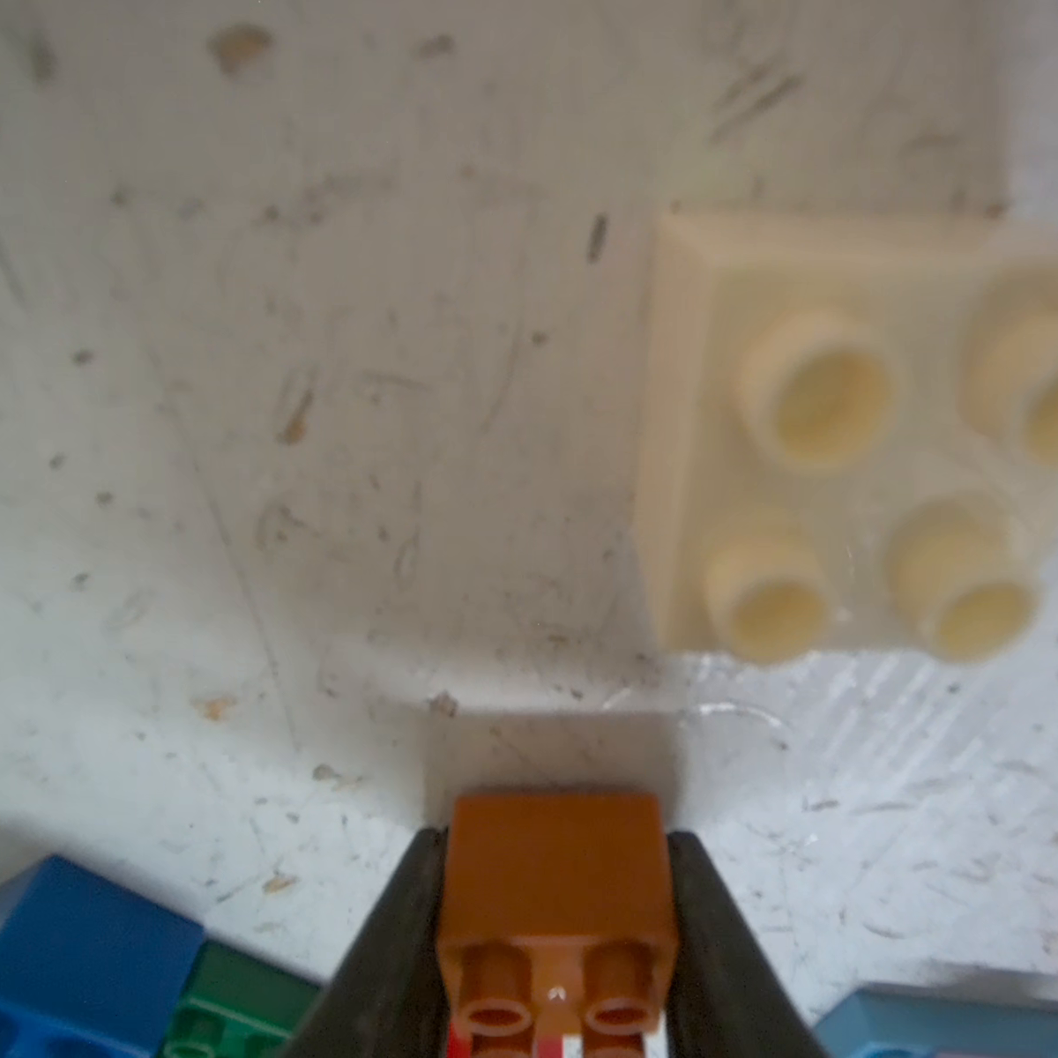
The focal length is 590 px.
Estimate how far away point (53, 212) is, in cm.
5.1
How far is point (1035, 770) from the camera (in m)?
0.094
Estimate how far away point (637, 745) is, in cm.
8.9
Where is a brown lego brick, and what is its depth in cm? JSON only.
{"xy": [556, 931], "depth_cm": 7.3}
